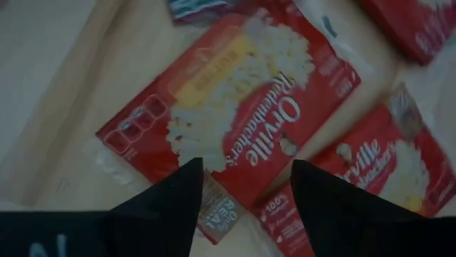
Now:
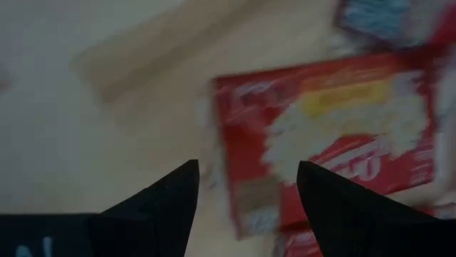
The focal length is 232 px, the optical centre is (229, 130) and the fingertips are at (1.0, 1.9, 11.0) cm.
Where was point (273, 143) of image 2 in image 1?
[179, 147]
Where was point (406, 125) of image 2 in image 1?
[289, 53]
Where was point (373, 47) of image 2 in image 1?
[216, 16]
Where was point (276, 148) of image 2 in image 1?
[186, 148]
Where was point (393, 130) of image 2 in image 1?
[282, 65]
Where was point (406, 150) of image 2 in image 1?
[309, 73]
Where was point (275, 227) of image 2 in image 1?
[242, 211]
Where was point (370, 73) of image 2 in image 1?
[222, 38]
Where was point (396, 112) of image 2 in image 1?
[271, 50]
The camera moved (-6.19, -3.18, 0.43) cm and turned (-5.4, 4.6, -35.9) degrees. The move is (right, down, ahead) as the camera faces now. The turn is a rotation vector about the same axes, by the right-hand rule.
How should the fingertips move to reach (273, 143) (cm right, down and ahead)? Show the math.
In image 1: (179, 147)
Lens distortion: small
Without the rotation = (179, 147) rotated by (5.4, -4.6, 35.9) degrees = (166, 88)
Disparity in x = 166 - 273 = -107 px
Pixels from centre = 166 - 229 = -63 px
Depth = (focal length * move right - pixels from centre * move ahead) / disparity = (232 * (-6.19) - (-63) * 0.43) / (-107) = (-1436.08 - (-27.09)) / (-107) = -1408.99 / (-107) = 13.2 cm
Right of the camera = (x - centre x) * depth / focal length = (273 - 229) * 13.2 / 232 = 2.5 cm
Down from the camera = (y - centre y) * depth / focal length = (143 - 130) * 13.2 / 232 = 0.7 cm
Offset = (right, down, depth) - fingertips = (2.5, 0.7, 13.2) - (1.0, 1.9, 11.0) = (1.5, -1.2, 2.2) cm
Is that point where the fingertips would close? no
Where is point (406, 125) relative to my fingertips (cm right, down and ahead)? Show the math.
In image 1: (289, 53)
Lens distortion: small
Without the rotation = (289, 53) rotated by (5.4, -4.6, 35.9) degrees = (312, 77)
Disparity in x = 312 - 406 = -94 px
Pixels from centre = 312 - 229 = 83 px
Depth = (focal length * move right - pixels from centre * move ahead) / disparity = (232 * (-6.19) - 83 * 0.43) / (-94) = (-1436.08 - 35.69) / (-94) = -1471.77 / (-94) = 15.7 cm
Right of the camera ~ 12.2 cm
Down from the camera ~ -0.4 cm
Offset = (right, down, depth) - fingertips = (12.2, -0.4, 15.7) - (1.0, 1.9, 11.0) = (11.2, -2.3, 4.7) cm
Is that point where the fingertips would close? no
